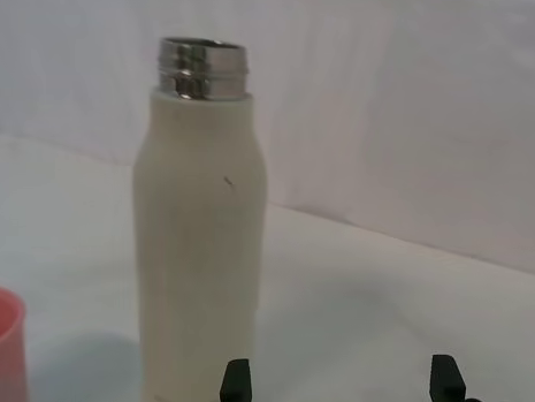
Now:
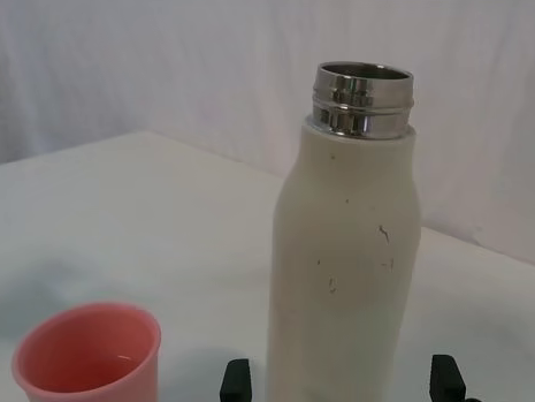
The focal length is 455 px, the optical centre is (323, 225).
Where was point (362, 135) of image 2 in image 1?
[205, 97]
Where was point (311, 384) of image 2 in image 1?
[180, 334]
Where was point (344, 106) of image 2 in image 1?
[186, 72]
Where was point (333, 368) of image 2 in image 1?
[198, 315]
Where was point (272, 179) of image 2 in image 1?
hidden
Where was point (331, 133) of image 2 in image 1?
[177, 96]
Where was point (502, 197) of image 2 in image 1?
[365, 178]
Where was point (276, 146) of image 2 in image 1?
hidden
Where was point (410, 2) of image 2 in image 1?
[270, 0]
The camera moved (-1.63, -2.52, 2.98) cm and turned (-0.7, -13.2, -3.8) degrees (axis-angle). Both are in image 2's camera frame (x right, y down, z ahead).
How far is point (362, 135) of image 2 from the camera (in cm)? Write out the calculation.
Match in image 1: (205, 97)
Lens distortion: small
With the camera's turn undone = (205, 97) rotated by (0.7, 13.2, 3.8) degrees = (321, 91)
Parallax in y = 91 - 135 = -44 px
Pixels from centre = 91 - 225 = -134 px
Depth = (focal length * move down - pixels from centre * move ahead) / parallax = (455 * (-2.52) - (-134) * 2.98) / (-44) = (-1146.6 - (-399.32)) / (-44) = -747.28 / (-44) = 17.0 cm
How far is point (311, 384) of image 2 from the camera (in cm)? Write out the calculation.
Match in image 1: (180, 334)
Lens distortion: small
With the camera's turn undone = (180, 334) rotated by (0.7, 13.2, 3.8) degrees = (283, 318)
Parallax in y = 318 - 384 = -66 px
Pixels from centre = 318 - 225 = 93 px
Depth = (focal length * move down - pixels from centre * move ahead) / parallax = (455 * (-2.52) - 93 * 2.98) / (-66) = (-1146.6 - 277.14) / (-66) = -1423.74 / (-66) = 21.6 cm
